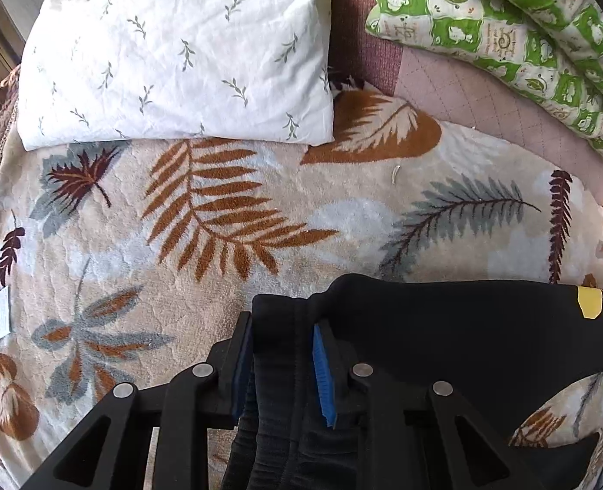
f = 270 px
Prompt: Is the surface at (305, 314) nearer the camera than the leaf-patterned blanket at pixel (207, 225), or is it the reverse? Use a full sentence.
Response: In the comparison between the surface at (305, 314) and the leaf-patterned blanket at pixel (207, 225), the closer to the camera is the surface at (305, 314).

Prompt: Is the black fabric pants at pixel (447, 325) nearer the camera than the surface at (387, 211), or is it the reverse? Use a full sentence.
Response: In the comparison between the black fabric pants at pixel (447, 325) and the surface at (387, 211), the closer to the camera is the black fabric pants at pixel (447, 325).

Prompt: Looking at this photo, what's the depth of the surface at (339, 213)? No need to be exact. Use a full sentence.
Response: The camera is separated from the surface at (339, 213) by 22 centimeters.

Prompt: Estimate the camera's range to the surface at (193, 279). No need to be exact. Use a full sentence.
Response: From the viewpoint of this photo, the surface at (193, 279) is 19 centimeters away.

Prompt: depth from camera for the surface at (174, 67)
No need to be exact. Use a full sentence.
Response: The range from the camera to the surface at (174, 67) is 16 centimeters.

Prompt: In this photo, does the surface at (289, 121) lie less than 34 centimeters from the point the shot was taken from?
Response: Yes

